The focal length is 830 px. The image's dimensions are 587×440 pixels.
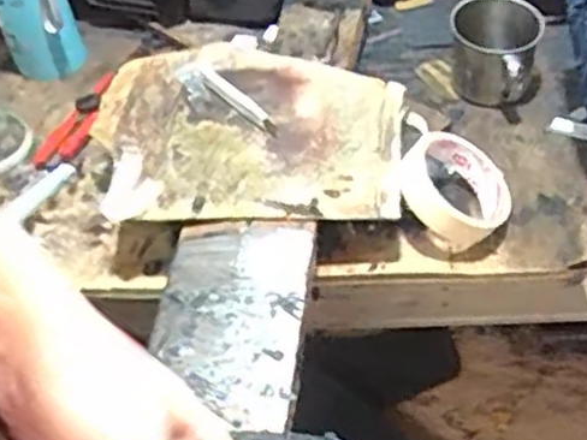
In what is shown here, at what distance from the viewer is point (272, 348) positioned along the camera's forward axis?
1.816ft

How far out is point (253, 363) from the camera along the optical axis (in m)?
0.548

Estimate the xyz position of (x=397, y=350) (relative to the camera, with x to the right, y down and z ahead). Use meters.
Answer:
(0.190, 0.235, 1.505)

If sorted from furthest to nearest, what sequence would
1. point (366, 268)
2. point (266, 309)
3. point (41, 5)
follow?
point (41, 5) → point (366, 268) → point (266, 309)

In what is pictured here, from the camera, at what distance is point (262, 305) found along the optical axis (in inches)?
22.60

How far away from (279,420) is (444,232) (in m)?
0.190

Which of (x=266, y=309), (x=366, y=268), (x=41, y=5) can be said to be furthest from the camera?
(x=41, y=5)

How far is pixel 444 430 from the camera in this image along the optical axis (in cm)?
142.1

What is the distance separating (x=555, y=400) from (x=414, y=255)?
35.45 inches

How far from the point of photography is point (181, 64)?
2.380ft

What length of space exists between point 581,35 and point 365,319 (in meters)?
0.294

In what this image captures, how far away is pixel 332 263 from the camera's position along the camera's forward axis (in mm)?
645

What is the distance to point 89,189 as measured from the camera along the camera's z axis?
748 millimetres

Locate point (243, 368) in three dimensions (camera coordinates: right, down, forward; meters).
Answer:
(-0.029, 0.093, 0.547)

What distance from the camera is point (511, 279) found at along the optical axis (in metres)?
0.639

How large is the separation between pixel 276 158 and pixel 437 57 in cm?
23.2

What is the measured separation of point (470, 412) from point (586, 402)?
20.5 cm

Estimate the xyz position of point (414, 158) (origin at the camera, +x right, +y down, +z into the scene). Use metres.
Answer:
(0.095, -0.049, 0.648)

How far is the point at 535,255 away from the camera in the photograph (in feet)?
2.054

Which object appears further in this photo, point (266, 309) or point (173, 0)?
point (173, 0)

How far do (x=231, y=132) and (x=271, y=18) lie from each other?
199 millimetres

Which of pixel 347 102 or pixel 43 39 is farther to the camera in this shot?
pixel 43 39

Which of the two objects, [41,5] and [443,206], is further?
[41,5]
